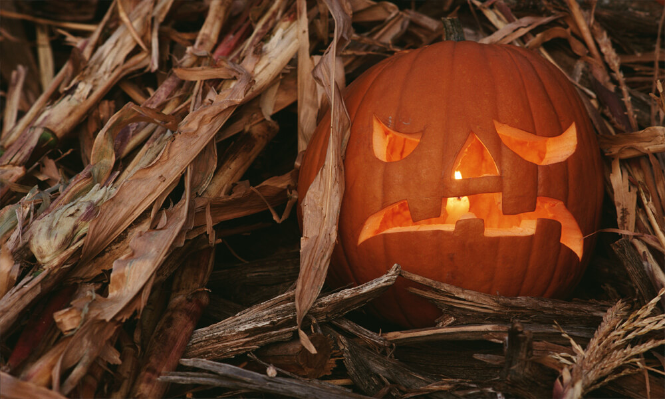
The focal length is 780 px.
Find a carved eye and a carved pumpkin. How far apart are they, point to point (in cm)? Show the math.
Carved eye: at (538, 144), depth ≈ 78.7 cm
Carved pumpkin: at (463, 175), depth ≈ 77.5 cm
Offset across the image ≈ 8.4 cm
Depth offset = 78.7 − 77.5 = 1.2 cm
Total distance = √(offset across the image² + depth offset²) = √(8.4² + 1.2²) = 8.5 cm
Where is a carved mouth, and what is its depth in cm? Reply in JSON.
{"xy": [477, 211], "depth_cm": 77.4}
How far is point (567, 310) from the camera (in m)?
0.746
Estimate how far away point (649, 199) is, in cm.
82.8
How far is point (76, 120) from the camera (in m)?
0.942
